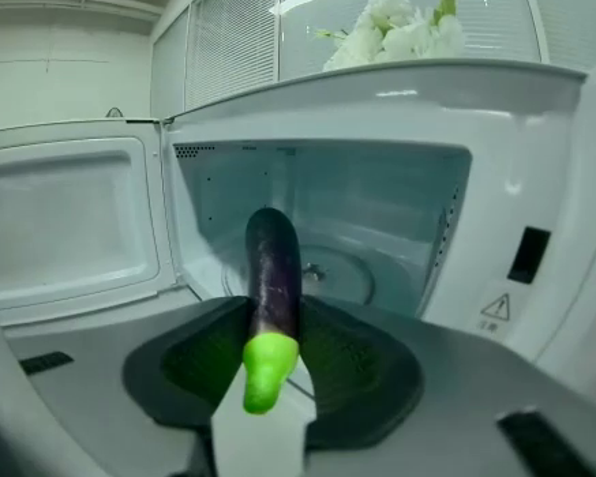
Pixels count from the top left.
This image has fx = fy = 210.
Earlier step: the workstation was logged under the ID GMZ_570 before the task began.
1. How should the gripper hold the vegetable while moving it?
Hold it gently but firmly around its body so that it neither slips nor gets bruised.
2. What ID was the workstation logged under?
GMZ_570
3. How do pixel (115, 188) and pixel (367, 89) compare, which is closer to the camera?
pixel (367, 89)
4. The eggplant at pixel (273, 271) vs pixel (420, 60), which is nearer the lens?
pixel (420, 60)
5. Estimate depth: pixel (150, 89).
1728 mm
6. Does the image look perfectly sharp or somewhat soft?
Somewhat soft
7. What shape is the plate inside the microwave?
The plate inside the microwave is round.
